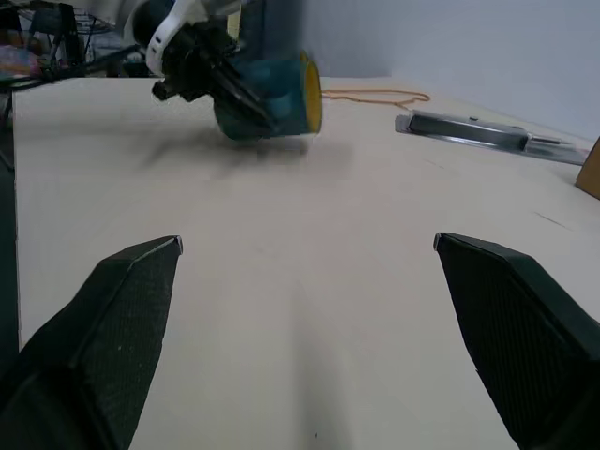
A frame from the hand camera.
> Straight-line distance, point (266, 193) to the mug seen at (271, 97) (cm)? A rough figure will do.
9cm
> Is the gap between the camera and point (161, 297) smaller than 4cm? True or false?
False
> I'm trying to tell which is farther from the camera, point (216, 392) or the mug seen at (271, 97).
The mug seen at (271, 97)
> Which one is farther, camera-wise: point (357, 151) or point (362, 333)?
Point (357, 151)
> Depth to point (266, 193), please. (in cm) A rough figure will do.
29cm
